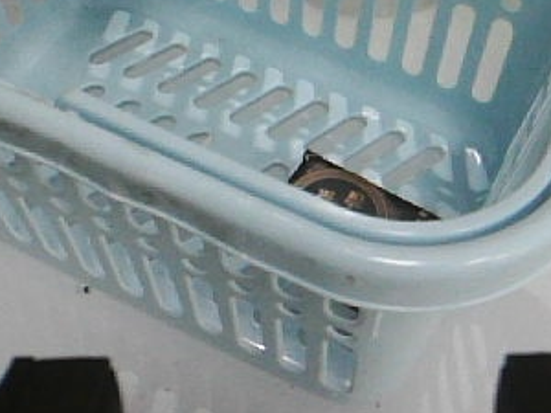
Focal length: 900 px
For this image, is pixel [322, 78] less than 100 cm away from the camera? Yes.
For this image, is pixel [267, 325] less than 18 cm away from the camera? No.
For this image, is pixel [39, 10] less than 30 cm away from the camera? No.
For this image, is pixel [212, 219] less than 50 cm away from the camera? Yes.
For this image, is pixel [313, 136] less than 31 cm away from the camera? No.
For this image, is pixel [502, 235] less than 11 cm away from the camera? No.
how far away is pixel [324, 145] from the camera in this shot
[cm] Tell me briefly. 46.1 cm from the camera.
